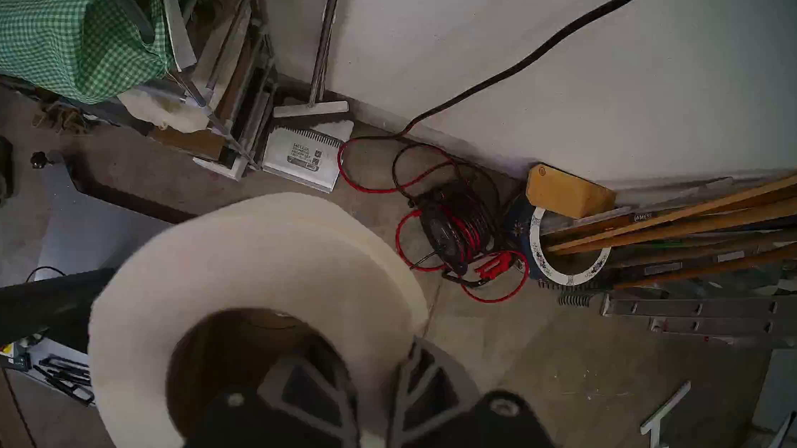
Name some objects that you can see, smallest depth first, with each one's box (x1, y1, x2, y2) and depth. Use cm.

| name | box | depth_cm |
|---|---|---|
| wooden plank | [214, 32, 259, 120] | 70.5 |
| wooden plank | [149, 127, 226, 161] | 79.8 |
| wooden plank | [526, 164, 616, 218] | 110.0 |
| black red cable reel | [396, 179, 528, 303] | 111.4 |

